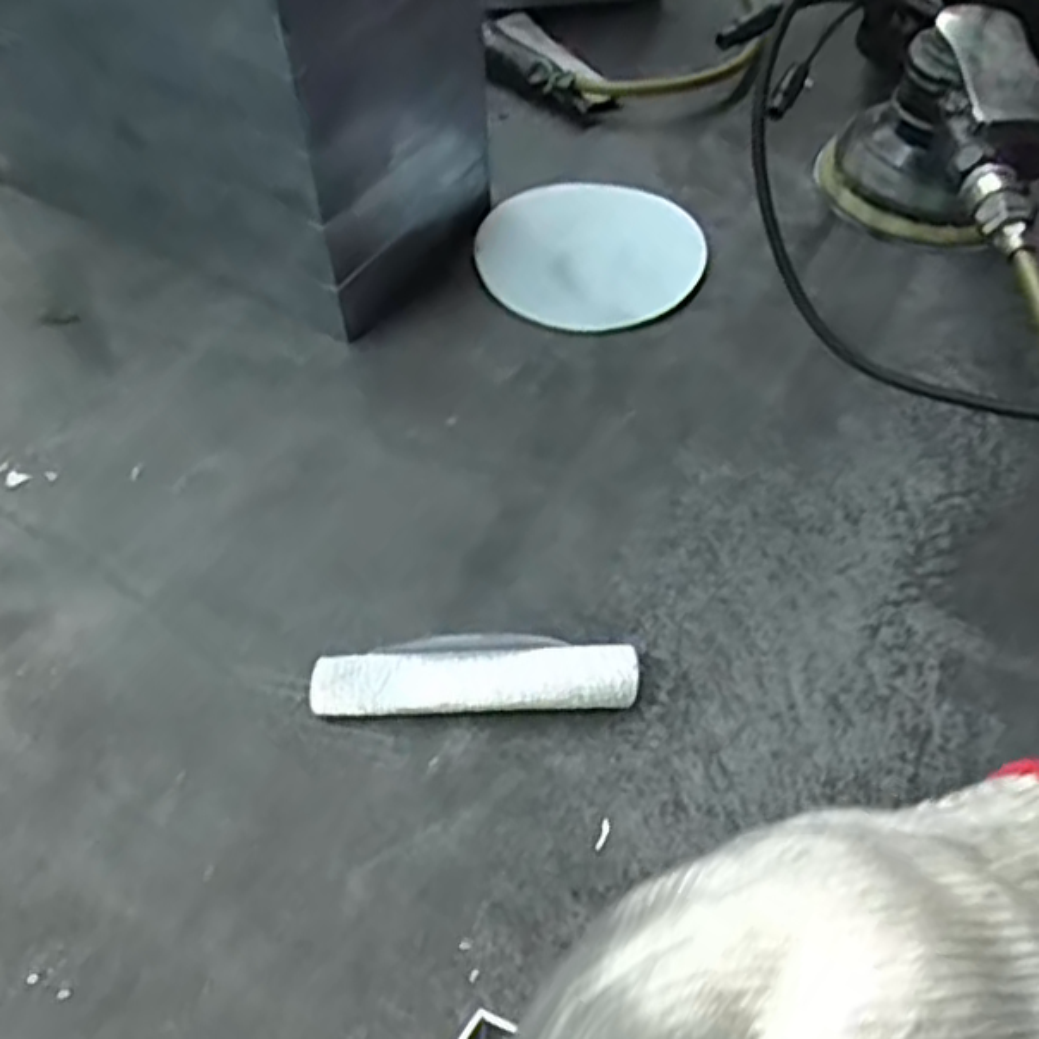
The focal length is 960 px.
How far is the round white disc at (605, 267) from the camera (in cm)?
50.3
